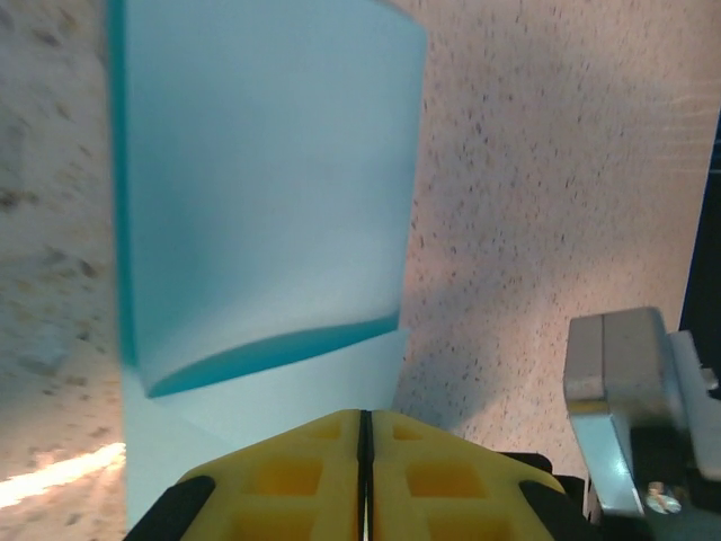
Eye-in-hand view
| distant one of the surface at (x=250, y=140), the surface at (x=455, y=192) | The surface at (x=455, y=192) |
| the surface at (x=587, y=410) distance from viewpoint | 4 in |
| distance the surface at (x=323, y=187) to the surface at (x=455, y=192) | 3 in |
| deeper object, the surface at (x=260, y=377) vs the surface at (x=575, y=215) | The surface at (x=575, y=215) |
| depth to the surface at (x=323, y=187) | 5 in |
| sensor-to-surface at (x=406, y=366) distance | 7 in |
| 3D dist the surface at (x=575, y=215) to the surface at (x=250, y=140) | 9 in |
